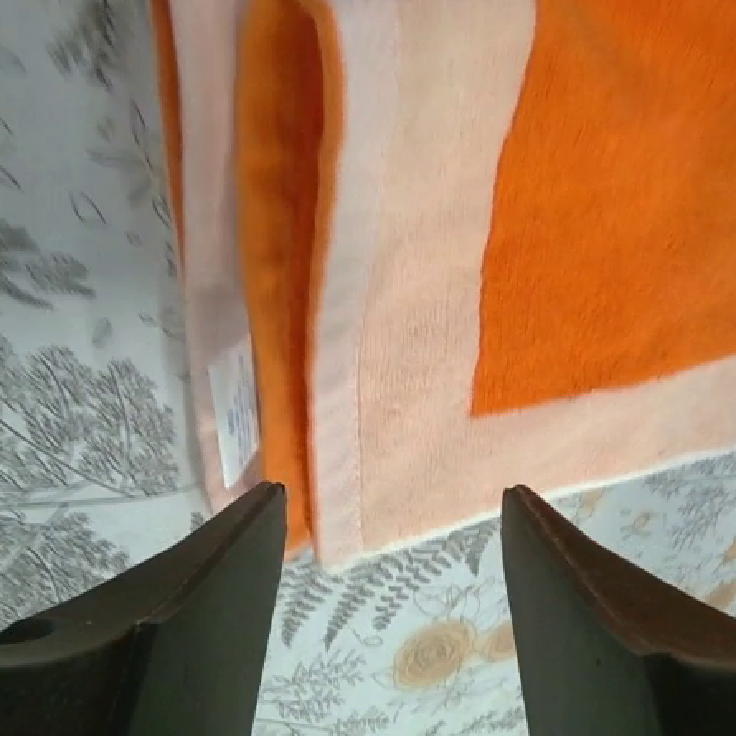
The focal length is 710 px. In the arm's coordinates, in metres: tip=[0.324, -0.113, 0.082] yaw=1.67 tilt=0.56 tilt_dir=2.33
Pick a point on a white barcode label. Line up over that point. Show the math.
White barcode label: at (233, 367)
Where the gripper would land: (309, 386)
Offset right in the picture ≈ -0.015 m
Offset up in the picture ≈ -0.001 m
Picture right, in the arm's axes = (cos(yaw), sin(yaw)) = (cos(1.67), sin(1.67)) = (-0.099, 0.995)
Picture up, in the arm's axes = (-sin(yaw), cos(yaw)) = (-0.995, -0.099)
Move = offset right · picture right + offset up · picture up = -0.015 · (-0.099, 0.995) + (-0.001) · (-0.995, -0.099) = (0.002, -0.015) m
New position = tip + move = (0.324, -0.113) + (0.002, -0.015) = (0.326, -0.128) m
Distance to move = √(0.002² + (-0.015)²) = 0.015 m
Lined up to begin with (within 0.02 m)? 0.015 < 0.02, so yes
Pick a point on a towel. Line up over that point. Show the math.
Towel: at (651, 231)
Where the gripper would land: (309, 386)
Offset right in the picture ≈ 0.108 m
Offset up in the picture ≈ 0.027 m
Picture right, in the arm's axes = (cos(yaw), sin(yaw)) = (cos(1.67), sin(1.67)) = (-0.099, 0.995)
Picture up, in the arm's axes = (-sin(yaw), cos(yaw)) = (-0.995, -0.099)
Move = offset right · picture right + offset up · picture up = 0.108 · (-0.099, 0.995) + 0.027 · (-0.995, -0.099) = (-0.038, 0.105) m
New position = tip + move = (0.324, -0.113) + (-0.038, 0.105) = (0.286, -0.008) m
Distance to move = √((-0.038)² + 0.105²) = 0.112 m
Lined up to begin with (within 0.02 m)? 0.112 ≥ 0.02, so no
